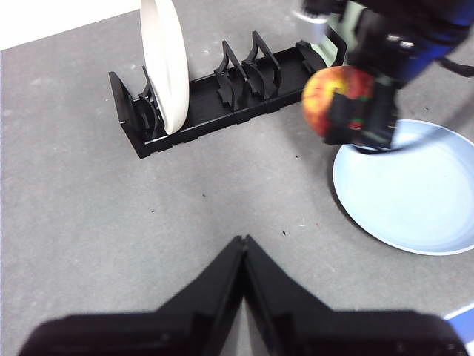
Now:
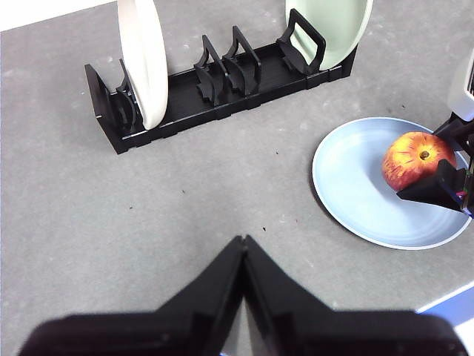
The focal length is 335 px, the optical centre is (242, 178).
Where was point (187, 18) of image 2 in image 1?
[207, 24]
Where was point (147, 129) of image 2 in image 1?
[168, 134]
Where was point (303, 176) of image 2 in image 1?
[323, 180]
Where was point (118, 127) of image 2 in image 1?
[141, 133]
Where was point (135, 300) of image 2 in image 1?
[157, 302]
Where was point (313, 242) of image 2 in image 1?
[334, 247]
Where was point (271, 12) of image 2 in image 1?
[290, 16]
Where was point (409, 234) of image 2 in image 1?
[433, 239]
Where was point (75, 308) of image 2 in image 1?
[99, 308]
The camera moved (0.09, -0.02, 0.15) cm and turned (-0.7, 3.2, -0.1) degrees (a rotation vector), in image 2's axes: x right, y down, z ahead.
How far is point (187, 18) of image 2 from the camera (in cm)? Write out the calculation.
In image 1: (207, 24)
Lens distortion: small
Corrected for the turn = (207, 24) rotated by (0.7, -3.2, 0.1) degrees = (188, 18)
Parallax in x = 188 - 187 = 1 px, too small to triangulate
Estimated depth ≈ 69.1 cm
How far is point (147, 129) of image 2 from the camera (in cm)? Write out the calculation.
In image 1: (168, 134)
Lens distortion: small
Corrected for the turn = (168, 134) rotated by (0.7, -3.2, 0.1) degrees = (148, 129)
Parallax in x = 148 - 147 = 1 px, too small to triangulate
Estimated depth ≈ 48.5 cm
